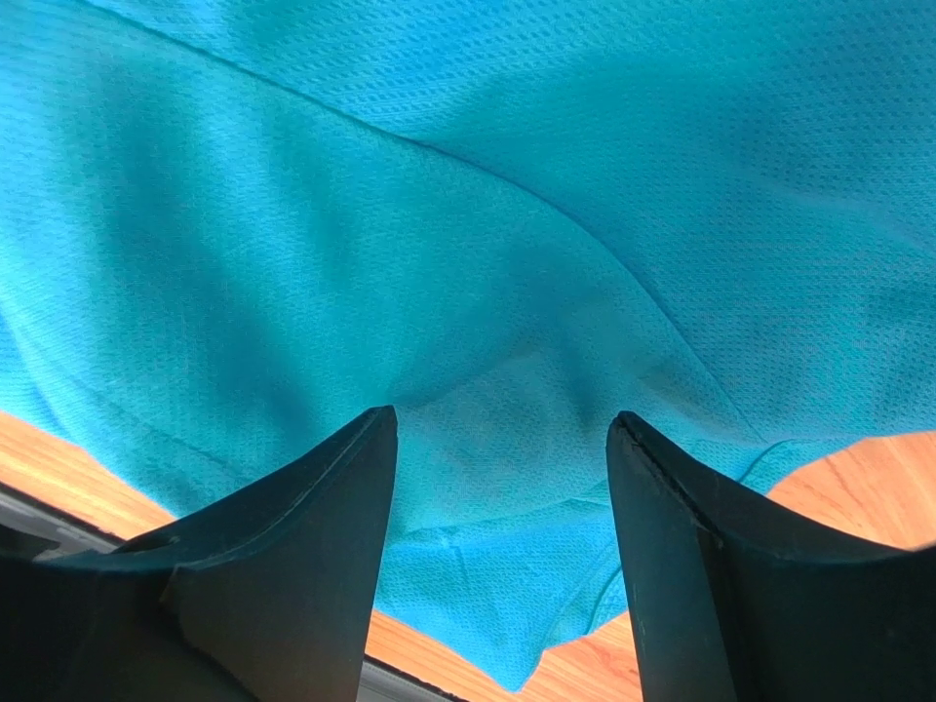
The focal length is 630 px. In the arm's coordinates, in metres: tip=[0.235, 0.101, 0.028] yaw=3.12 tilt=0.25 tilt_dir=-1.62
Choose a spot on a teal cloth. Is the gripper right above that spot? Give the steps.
Teal cloth: at (745, 217)
Going straight down, the gripper lands at: (498, 395)
Error right in the image ~ 0.053 m
Error up in the image ~ 0.046 m
Image right, in the arm's axes = (cos(yaw), sin(yaw)) = (cos(3.12), sin(3.12)) = (-1.000, 0.022)
Image up, in the arm's axes = (-sin(yaw), cos(yaw)) = (-0.022, -1.000)
Move = error right * image right + error up * image up = 0.053 * (-1.000, 0.022) + 0.046 * (-0.022, -1.000) = (-0.054, -0.045) m
New position = tip + move = (0.235, 0.101) + (-0.054, -0.045) = (0.181, 0.056) m
Length of the move = sqrt((-0.054)**2 + (-0.045)**2) = 0.070 m
Lined up (within 0.02 m)? 0.070 >= 0.02, so no
